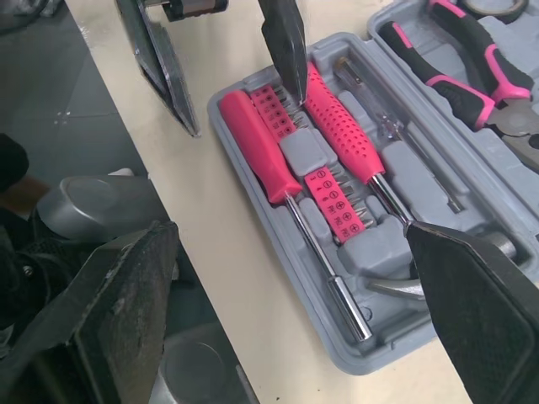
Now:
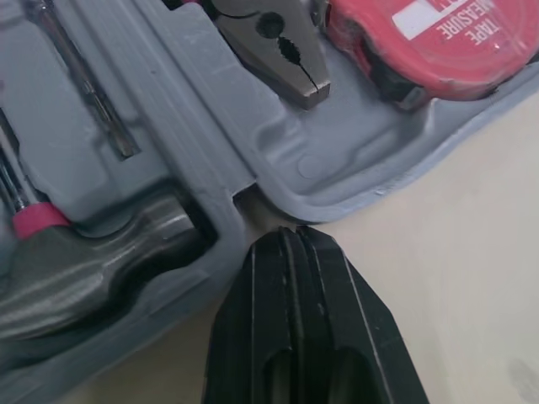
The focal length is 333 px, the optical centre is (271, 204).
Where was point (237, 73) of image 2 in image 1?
[521, 169]
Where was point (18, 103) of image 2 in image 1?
[404, 183]
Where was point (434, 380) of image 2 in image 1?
out of view
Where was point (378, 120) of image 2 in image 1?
out of view
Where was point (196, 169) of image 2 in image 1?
[512, 221]
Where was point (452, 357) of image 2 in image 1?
out of view
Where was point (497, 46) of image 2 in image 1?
out of view
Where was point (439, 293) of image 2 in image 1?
out of view
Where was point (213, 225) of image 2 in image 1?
[528, 250]
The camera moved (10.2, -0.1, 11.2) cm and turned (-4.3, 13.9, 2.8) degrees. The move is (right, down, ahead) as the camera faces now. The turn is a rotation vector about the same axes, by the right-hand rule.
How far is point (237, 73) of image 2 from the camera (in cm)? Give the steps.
Same point in image 1: (521, 169)
Lens distortion: small
With the camera's turn undone = (521, 169) rotated by (4.3, -13.9, -2.8) degrees = (412, 141)
Shift in x = 412 - 237 = 175 px
Pixels from centre = 412 - 271 = 141 px
Depth = (focal length * move right - pixels from centre * move ahead) / shift = (333 * 10.2 - 141 * 11.2) / 175 = (3396.6 - 1579.2) / 175 = 1817.4 / 175 = 10.4 cm
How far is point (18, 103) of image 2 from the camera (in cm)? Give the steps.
Same point in image 1: (404, 183)
Lens distortion: small
With the camera's turn undone = (404, 183) rotated by (4.3, -13.9, -2.8) degrees = (316, 156)
Shift in x = 316 - 18 = 298 px
Pixels from centre = 316 - 271 = 45 px
Depth = (focal length * move right - pixels from centre * move ahead) / shift = (333 * 10.2 - 45 * 11.2) / 298 = (3396.6 - 504) / 298 = 2892.6 / 298 = 9.7 cm
